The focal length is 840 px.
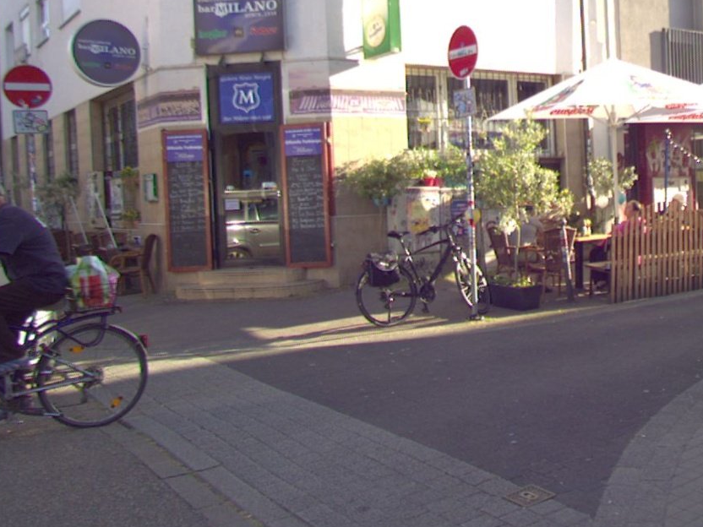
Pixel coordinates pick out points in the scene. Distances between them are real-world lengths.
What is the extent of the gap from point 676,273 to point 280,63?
6.40m

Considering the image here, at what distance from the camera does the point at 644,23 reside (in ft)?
50.9

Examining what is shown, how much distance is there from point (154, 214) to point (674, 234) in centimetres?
807

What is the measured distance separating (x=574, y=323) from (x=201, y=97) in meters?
7.14

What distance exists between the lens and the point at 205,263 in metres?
13.1

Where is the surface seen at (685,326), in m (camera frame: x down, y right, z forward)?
(0.59, 3.11, 7.57)

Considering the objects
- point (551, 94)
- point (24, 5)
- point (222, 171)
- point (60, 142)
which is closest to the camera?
point (551, 94)

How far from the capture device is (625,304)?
963cm

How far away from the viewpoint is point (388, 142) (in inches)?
508

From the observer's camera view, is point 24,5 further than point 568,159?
Yes

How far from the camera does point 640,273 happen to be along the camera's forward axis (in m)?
10.1

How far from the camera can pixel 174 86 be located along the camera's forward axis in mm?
13204

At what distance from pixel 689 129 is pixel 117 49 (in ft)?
35.1

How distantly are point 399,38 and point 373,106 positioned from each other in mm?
1208

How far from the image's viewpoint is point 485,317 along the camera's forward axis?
9.43 m

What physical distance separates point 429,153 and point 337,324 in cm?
440

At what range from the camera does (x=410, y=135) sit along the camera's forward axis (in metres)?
13.1

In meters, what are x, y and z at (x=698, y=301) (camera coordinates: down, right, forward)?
(0.47, 4.04, 9.42)

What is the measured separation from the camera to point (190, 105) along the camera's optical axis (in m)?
13.2

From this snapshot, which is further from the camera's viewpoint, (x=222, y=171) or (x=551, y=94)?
(x=222, y=171)

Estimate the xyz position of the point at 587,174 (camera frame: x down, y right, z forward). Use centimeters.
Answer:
(-152, 415, 1448)

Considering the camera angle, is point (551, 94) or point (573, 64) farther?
point (573, 64)

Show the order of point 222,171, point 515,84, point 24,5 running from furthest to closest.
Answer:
point 24,5
point 515,84
point 222,171
